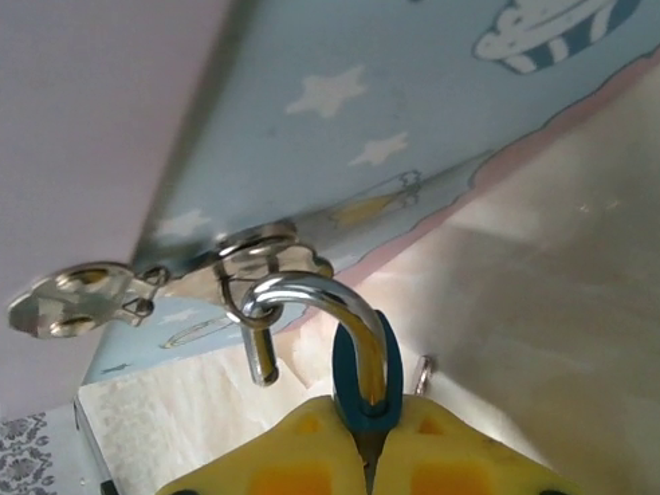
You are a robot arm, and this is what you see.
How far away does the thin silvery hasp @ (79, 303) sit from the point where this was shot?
about 6.7 cm
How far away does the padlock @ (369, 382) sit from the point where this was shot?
about 8.2 cm
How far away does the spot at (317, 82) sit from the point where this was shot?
about 4.8 cm
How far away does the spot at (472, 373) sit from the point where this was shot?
about 10.0 cm
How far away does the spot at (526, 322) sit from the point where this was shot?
about 8.8 cm
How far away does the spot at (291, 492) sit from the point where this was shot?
about 7.3 cm
